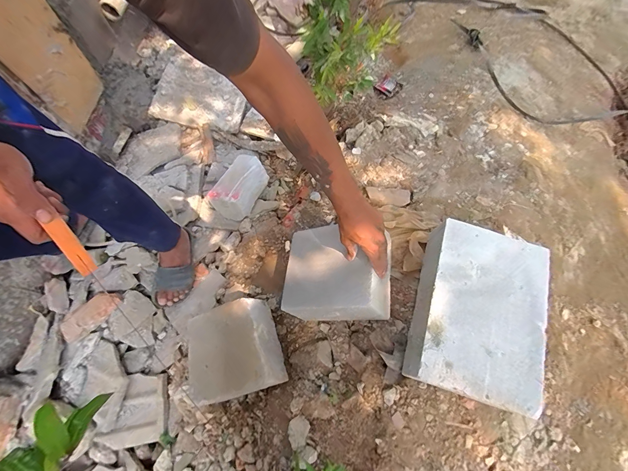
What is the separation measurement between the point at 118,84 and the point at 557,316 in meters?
1.55

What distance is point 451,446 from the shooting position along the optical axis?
55.6cm

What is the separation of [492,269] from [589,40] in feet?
3.54

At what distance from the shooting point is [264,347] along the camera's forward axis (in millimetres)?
668

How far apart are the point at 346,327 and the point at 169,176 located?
795 mm

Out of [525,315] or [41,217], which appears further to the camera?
[525,315]

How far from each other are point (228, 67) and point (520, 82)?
1.10 meters

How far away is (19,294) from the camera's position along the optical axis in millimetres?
902

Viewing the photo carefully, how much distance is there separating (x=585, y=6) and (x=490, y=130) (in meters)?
0.71

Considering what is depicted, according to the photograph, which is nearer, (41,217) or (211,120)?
(41,217)

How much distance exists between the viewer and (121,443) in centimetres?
77.9

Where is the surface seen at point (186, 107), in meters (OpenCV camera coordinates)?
(-0.484, -0.484, 1.141)

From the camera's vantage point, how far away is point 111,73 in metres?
1.10

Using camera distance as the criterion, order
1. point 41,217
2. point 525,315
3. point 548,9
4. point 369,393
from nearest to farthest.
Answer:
point 41,217
point 525,315
point 369,393
point 548,9

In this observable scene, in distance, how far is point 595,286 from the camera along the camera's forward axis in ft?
2.47

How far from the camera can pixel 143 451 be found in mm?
783

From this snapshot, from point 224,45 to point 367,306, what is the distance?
1.527 feet

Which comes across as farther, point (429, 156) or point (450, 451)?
point (429, 156)

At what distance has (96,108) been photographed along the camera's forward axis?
1038mm

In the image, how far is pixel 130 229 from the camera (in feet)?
2.40

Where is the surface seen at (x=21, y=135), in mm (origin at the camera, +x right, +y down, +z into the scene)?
(-427, -145, 439)

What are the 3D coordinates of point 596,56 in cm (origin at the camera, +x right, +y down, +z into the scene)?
(96.9, -61.4, 103.1)

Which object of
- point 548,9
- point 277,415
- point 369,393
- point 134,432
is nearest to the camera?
point 369,393
